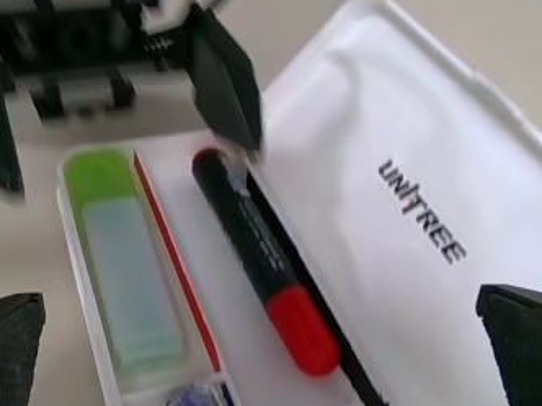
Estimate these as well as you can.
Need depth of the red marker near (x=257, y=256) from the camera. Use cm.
24.2 cm
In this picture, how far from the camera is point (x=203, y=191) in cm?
27.8 cm
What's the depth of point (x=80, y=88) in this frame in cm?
23.8 cm
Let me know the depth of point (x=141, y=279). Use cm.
24.0 cm
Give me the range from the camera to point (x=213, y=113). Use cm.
23.3 cm
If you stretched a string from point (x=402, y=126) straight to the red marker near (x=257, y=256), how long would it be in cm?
7.2 cm
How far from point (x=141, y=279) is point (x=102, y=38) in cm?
8.8 cm
